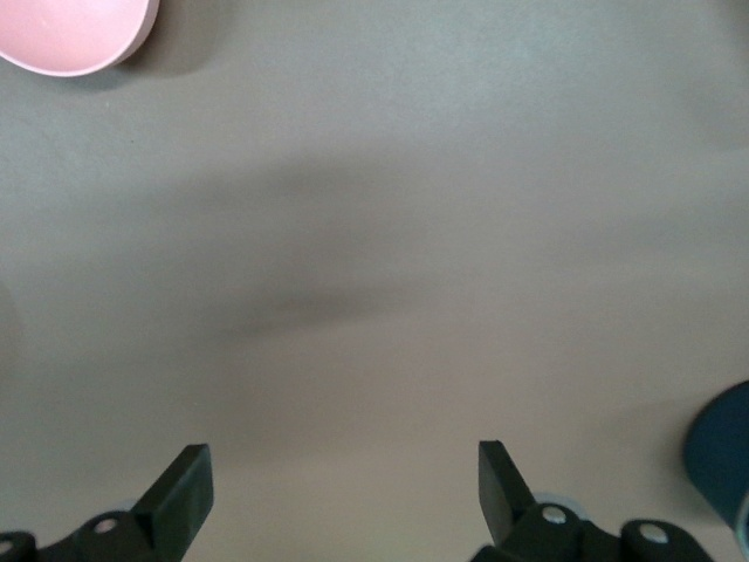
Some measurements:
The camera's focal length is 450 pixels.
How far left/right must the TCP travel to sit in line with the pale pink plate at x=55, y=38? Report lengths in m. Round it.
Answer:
Left: 0.21 m
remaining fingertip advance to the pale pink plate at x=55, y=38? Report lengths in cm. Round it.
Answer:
18 cm
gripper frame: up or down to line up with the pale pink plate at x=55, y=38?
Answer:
Up
